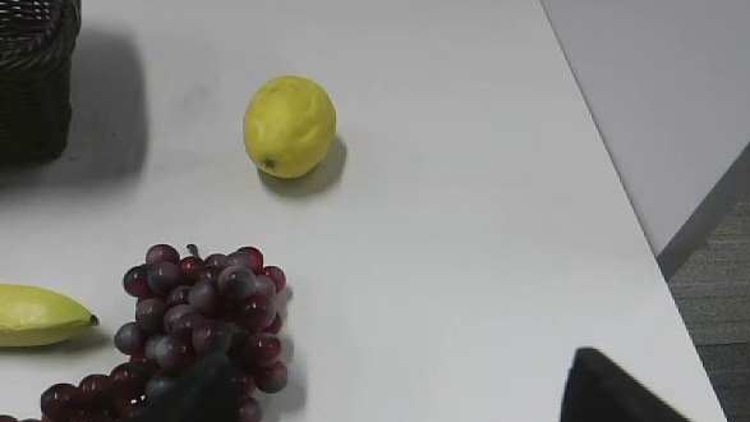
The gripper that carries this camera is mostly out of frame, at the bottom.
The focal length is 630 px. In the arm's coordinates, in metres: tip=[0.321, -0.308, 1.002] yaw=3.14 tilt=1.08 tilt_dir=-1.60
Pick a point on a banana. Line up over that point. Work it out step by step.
Banana: pixel (38, 315)
Going straight down, the gripper lands: below the picture
Offset right in the picture ≈ -0.178 m
Offset up in the picture ≈ 0.135 m
Picture right, in the arm's axes = (cos(yaw), sin(yaw)) = (cos(3.14), sin(3.14)) = (-1.000, 0.002)
Picture up, in the arm's axes = (-sin(yaw), cos(yaw)) = (-0.002, -1.000)
Move = offset right × picture right + offset up × picture up = -0.178 × (-1.000, 0.002) + 0.135 × (-0.002, -1.000) = (0.178, -0.135) m
Goal = tip + move = (0.321, -0.308) + (0.178, -0.135) = (0.499, -0.443) m
Length of the move = √(0.178² + (-0.135)²) = 0.223 m
Lined up to begin with (within 0.02 m)? 0.223 ≥ 0.02, so no
